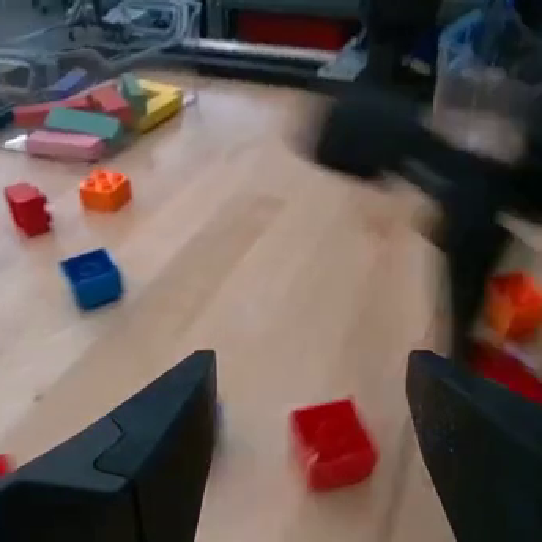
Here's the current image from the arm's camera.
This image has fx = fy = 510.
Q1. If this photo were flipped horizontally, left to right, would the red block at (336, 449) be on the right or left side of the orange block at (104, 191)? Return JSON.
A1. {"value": "left"}

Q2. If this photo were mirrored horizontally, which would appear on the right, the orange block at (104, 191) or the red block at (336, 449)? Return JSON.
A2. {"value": "the orange block"}

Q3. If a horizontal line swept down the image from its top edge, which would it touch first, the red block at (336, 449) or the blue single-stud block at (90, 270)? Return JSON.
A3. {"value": "the blue single-stud block"}

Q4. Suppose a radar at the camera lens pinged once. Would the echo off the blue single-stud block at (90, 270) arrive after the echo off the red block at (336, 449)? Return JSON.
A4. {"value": "yes"}

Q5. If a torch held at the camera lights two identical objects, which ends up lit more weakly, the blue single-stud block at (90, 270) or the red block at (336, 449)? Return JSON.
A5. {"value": "the blue single-stud block"}

